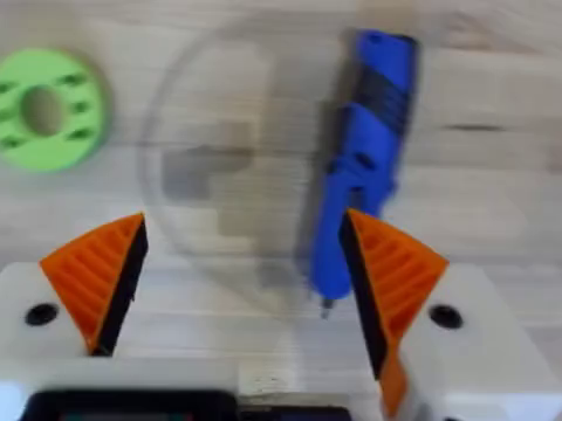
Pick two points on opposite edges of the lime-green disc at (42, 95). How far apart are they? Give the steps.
True size ≈ 8.8 cm
Edge pixels: (42, 49), (42, 171)
Apparent size = 171 − 49 = 122 px
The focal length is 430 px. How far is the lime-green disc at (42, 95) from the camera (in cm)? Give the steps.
Distance from the camera = focal length × true size / apparent size = 430 × 8.8 / 122 = 31.0 cm
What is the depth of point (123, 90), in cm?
33.2
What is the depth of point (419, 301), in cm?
12.2
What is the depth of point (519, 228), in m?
0.37
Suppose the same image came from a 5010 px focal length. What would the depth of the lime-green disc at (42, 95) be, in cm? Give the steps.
Distance from the camera = focal length × true size / apparent size = 5010 × 8.8 / 122 = 361.4 cm
